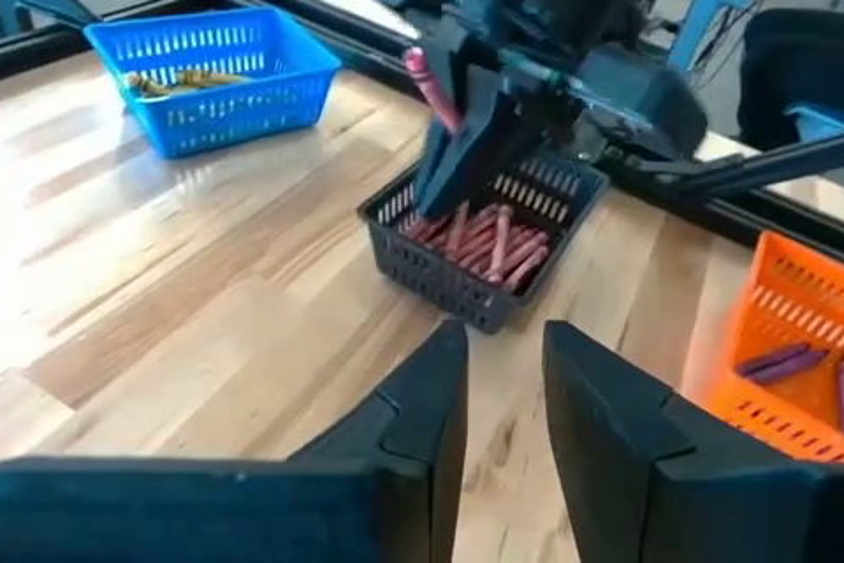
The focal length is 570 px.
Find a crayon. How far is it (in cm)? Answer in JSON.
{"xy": [415, 71], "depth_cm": 26.0}
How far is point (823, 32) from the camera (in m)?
1.62
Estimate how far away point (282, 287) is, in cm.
34.8
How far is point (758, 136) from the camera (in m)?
1.75
